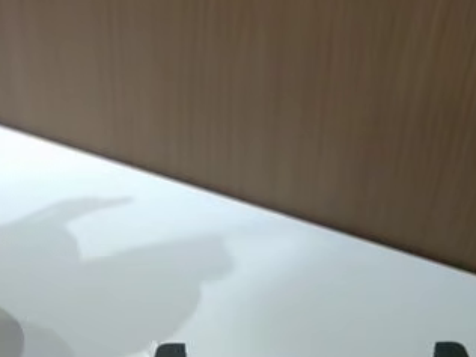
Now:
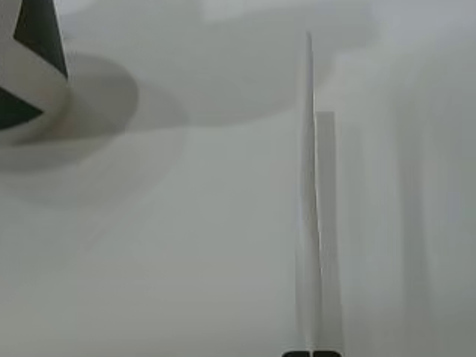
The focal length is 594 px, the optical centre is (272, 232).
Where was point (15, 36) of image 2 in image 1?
out of view
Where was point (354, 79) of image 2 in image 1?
[218, 307]
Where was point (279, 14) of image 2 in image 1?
[147, 252]
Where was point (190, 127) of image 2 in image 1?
out of view
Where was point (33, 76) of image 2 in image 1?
out of view
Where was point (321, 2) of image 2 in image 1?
[182, 239]
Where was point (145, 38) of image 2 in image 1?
[25, 281]
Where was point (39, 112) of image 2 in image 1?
out of view
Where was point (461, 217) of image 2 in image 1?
out of view
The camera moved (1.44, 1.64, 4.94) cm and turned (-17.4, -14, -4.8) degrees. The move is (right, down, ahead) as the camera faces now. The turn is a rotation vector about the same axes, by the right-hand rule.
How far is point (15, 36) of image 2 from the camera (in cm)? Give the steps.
Same point in image 1: out of view, so can't triangulate
Depth: about 24.7 cm
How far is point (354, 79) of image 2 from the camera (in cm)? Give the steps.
Same point in image 1: (218, 307)
Lens distortion: small
Without the rotation = (218, 307) rotated by (17.4, 14, 4.8) degrees = (367, 126)
Parallax in y = 126 - 79 = 47 px
Pixels from centre = 126 - 232 = -106 px
Depth = (focal length * move down - pixels from centre * move ahead) / parallax = (594 * 1.64 - (-106) * 4.94) / 47 = (974.16 - (-523.64)) / 47 = 1497.8 / 47 = 31.9 cm
